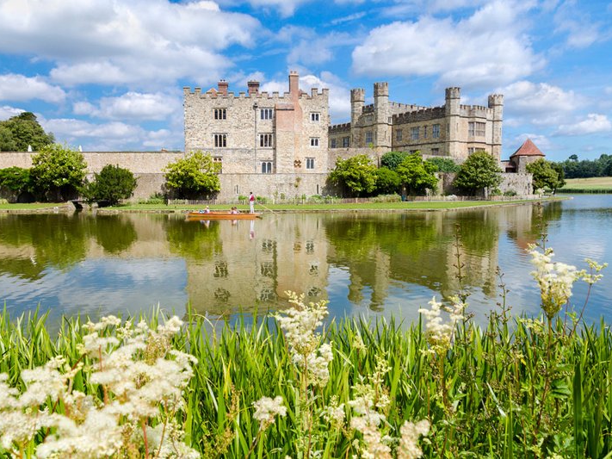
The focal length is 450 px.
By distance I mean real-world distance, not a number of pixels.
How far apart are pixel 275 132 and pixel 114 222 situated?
989 inches

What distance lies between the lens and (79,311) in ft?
30.6

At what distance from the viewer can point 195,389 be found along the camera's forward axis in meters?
3.87

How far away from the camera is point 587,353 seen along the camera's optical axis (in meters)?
4.85

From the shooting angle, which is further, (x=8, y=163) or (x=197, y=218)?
(x=8, y=163)

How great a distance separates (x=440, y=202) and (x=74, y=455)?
160 ft

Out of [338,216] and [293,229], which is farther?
[338,216]

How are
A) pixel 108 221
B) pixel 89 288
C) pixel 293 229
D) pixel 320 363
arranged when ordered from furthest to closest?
pixel 108 221 > pixel 293 229 > pixel 89 288 > pixel 320 363

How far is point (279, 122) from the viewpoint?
50022 millimetres

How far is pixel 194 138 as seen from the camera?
163 feet

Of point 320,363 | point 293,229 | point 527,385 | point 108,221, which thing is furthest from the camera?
point 108,221

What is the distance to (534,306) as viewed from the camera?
10097 millimetres

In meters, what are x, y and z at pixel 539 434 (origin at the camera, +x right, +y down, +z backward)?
(1.40, 1.23, -2.74)

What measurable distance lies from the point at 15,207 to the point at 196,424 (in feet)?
151

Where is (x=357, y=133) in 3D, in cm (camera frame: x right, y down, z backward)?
(767, -1438, -6721)

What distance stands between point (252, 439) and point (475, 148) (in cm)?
6504

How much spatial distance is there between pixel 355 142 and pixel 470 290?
58.2 meters

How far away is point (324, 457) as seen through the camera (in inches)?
95.4

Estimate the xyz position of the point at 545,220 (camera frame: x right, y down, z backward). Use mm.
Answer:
(16279, -650, -31114)

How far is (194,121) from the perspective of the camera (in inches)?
1953

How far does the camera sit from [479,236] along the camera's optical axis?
22.0 meters

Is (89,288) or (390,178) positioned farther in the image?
(390,178)

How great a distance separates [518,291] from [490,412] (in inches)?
359
